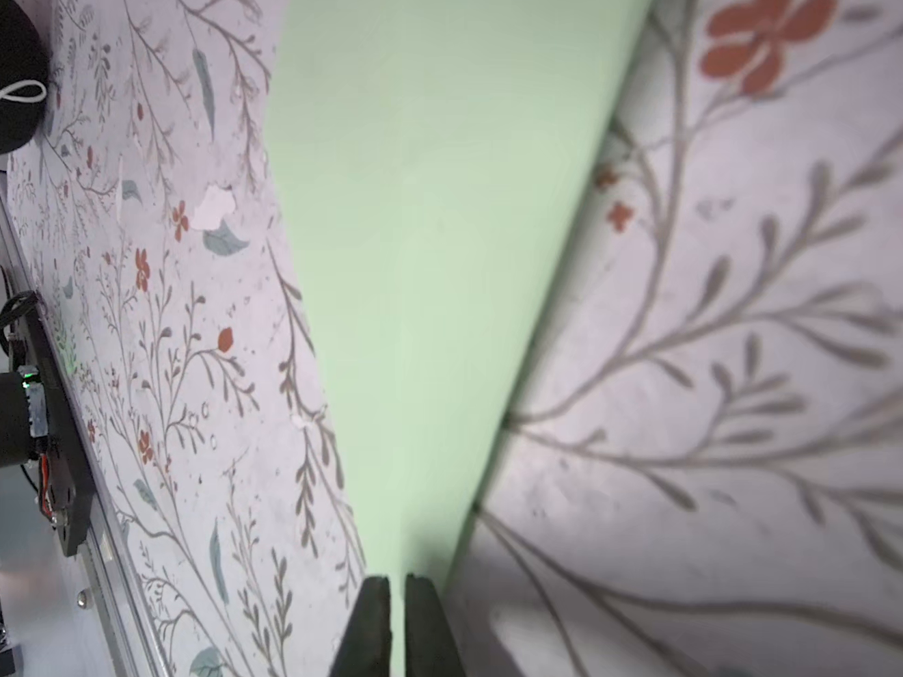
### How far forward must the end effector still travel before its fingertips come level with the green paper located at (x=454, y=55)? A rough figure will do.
4 centimeters.

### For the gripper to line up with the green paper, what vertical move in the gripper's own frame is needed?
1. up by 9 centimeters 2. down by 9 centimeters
1. up by 9 centimeters

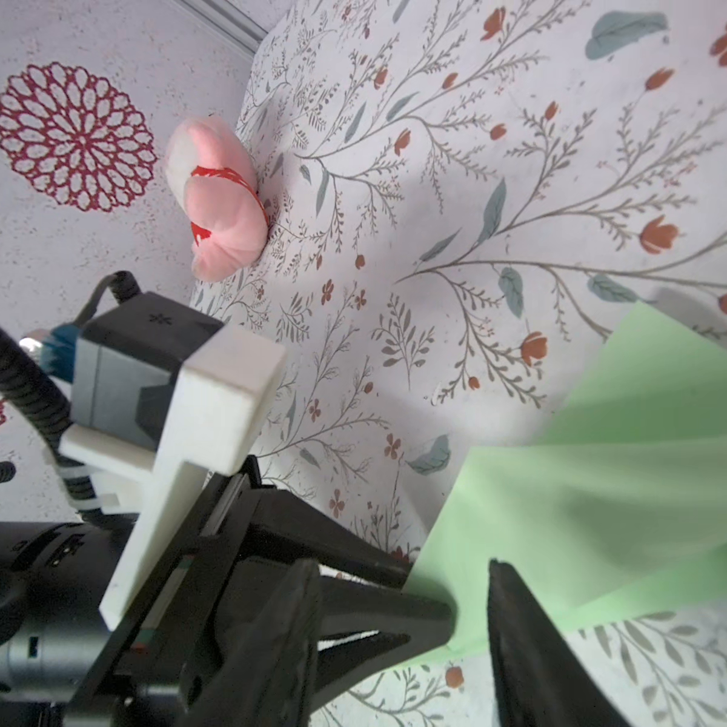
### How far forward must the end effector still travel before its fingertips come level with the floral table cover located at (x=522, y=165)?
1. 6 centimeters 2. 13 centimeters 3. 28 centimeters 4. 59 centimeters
2. 13 centimeters

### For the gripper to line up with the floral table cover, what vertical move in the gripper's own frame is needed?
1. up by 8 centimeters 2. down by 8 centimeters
1. up by 8 centimeters

